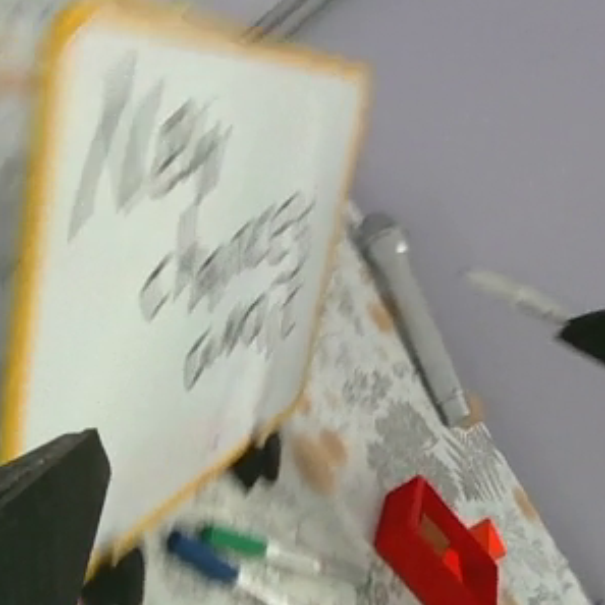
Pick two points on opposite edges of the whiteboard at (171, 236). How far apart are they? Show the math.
Physical span ≈ 20.8 cm
Edge pixels: (101, 549), (219, 24)
Span in the image = √((219 − 101)² + (549 − 24)²) = 538 px
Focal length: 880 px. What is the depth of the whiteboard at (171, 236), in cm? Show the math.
Depth = focal length × physical span ÷ span in the image = 880 × 20.8 ÷ 538 = 34.0 cm
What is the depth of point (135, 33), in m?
0.272
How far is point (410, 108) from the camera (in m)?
0.962
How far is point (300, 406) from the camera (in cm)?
60.8
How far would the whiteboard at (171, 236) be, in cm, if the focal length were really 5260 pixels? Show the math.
Depth = focal length × physical span ÷ span in the image = 5260 × 20.8 ÷ 538 = 203.4 cm
